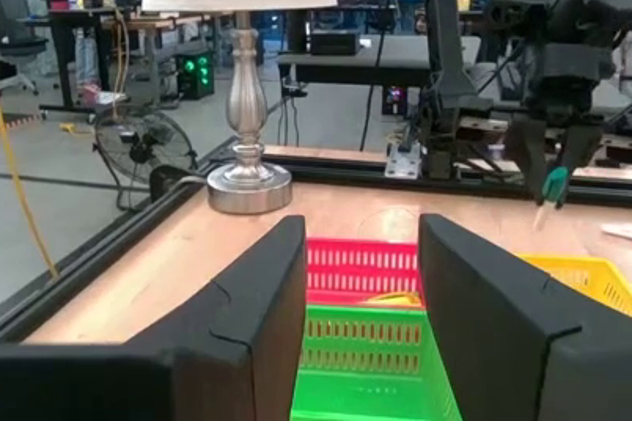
To point right at the red basket @ [362, 270], I need to shift 4 centimeters to the right and 25 centimeters down.
In gripper coordinates, the offset from the fingertips to the green basket @ [373, 376] is 4 centimeters to the right, 26 centimeters down and 22 centimeters forward.
Only counting the approach direction, the red basket @ [362, 270] is forward of the fingertip plane by 36 centimeters.
